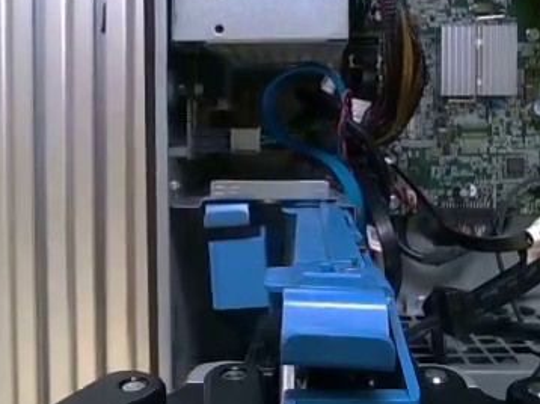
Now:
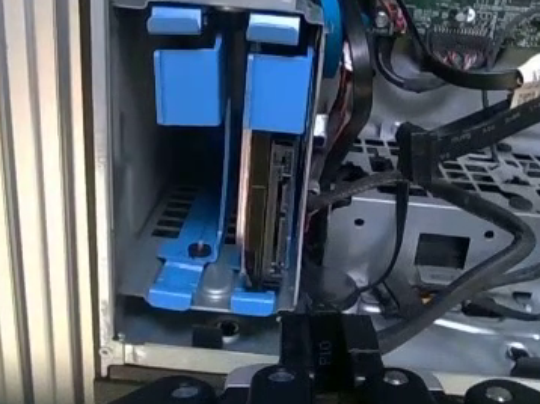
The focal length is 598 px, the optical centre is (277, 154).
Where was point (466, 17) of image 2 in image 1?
[469, 192]
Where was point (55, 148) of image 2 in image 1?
[91, 353]
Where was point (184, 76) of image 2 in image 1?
[236, 262]
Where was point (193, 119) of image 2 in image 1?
[244, 301]
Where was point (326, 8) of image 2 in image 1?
[350, 194]
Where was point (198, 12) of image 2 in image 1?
[245, 206]
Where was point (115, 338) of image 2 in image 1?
out of view
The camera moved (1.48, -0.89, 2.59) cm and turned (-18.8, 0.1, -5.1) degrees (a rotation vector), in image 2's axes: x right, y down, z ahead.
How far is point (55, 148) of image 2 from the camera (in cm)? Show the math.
Same point in image 1: (91, 353)
Lens distortion: small
Without the rotation = (91, 353) rotated by (18.8, -0.1, 5.1) degrees = (91, 134)
Disparity in x = 91 − 55 = 36 px
Pixels from centre = 91 − 277 = -186 px
Depth = (focal length × move right − pixels from centre × move ahead) ÷ disparity = (598 × 1.48 − (-186) × 2.59) ÷ 36 = (885.04 − (-481.74)) ÷ 36 = 1366.78 ÷ 36 = 38.0 cm
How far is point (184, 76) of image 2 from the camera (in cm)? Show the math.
Same point in image 1: (236, 262)
Lens distortion: small
Without the rotation = (236, 262) rotated by (18.8, -0.1, 5.1) degrees = (234, 60)
Disparity in x = 234 − 184 = 50 px
Pixels from centre = 234 − 277 = -43 px
Depth = (focal length × move right − pixels from centre × move ahead) ÷ disparity = (598 × 1.48 − (-43) × 2.59) ÷ 50 = (885.04 − (-111.37)) ÷ 50 = 996.41 ÷ 50 = 19.9 cm
